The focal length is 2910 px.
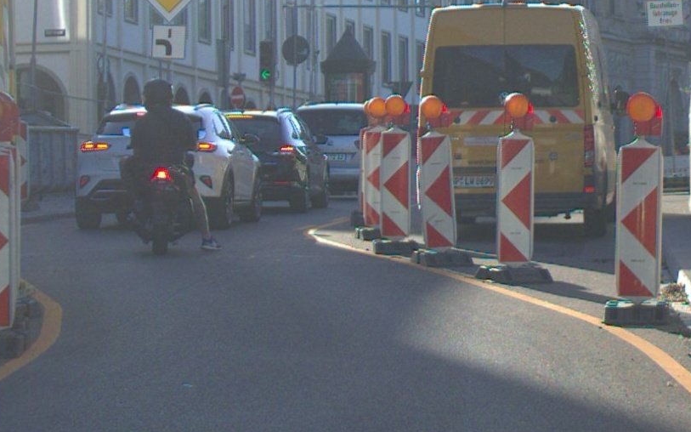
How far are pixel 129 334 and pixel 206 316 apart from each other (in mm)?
1680

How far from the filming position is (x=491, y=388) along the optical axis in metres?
15.6

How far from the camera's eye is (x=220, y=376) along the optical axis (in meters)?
16.1

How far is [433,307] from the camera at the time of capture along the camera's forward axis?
21.1 metres

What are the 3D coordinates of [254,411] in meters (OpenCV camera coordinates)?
(-0.44, 0.95, 14.26)

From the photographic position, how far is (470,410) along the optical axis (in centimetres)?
1438

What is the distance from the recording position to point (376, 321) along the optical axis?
19806 millimetres

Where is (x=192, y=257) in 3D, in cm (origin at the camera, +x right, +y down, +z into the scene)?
(-146, 39, 2775)

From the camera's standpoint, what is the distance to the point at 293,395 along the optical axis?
15.0m

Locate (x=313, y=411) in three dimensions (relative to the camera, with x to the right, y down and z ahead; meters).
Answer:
(-0.16, 0.95, 14.29)

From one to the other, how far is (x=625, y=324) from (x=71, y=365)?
465 cm

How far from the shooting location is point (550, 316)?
20.3 meters

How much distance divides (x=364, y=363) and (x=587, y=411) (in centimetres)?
270

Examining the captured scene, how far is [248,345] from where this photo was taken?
58.7ft

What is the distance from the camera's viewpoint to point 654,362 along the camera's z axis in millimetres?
16966
